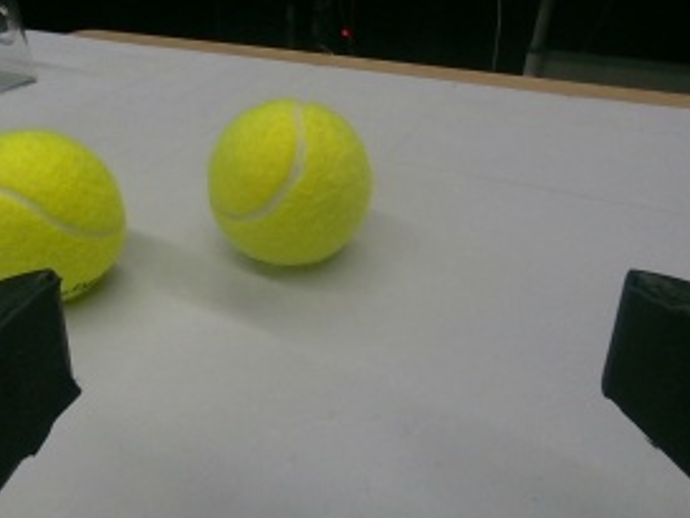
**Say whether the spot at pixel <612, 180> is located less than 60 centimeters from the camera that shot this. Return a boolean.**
true

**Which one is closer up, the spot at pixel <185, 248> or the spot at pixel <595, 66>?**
spot at pixel <185, 248>

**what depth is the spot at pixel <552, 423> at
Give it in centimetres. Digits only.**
17.4

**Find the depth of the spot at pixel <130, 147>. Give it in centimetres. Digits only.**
33.3

